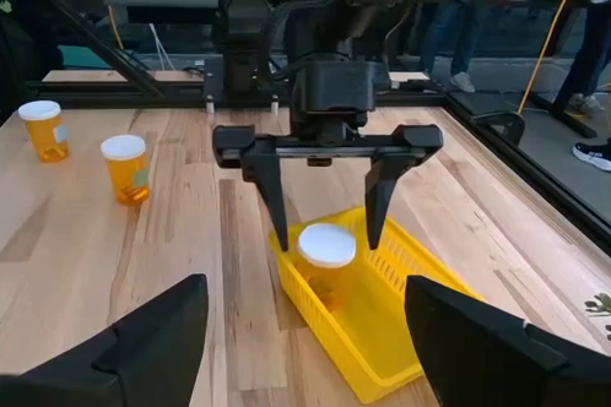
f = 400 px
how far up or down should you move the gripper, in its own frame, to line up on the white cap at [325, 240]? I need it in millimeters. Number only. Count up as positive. -68
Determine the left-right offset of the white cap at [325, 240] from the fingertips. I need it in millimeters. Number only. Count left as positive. -29
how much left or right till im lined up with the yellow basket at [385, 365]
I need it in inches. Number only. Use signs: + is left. -2.9
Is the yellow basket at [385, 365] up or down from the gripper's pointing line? down
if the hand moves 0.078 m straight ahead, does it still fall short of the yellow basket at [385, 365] Yes.
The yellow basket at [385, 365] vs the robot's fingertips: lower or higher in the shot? Lower.
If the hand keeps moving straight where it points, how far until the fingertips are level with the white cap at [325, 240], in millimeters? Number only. 192
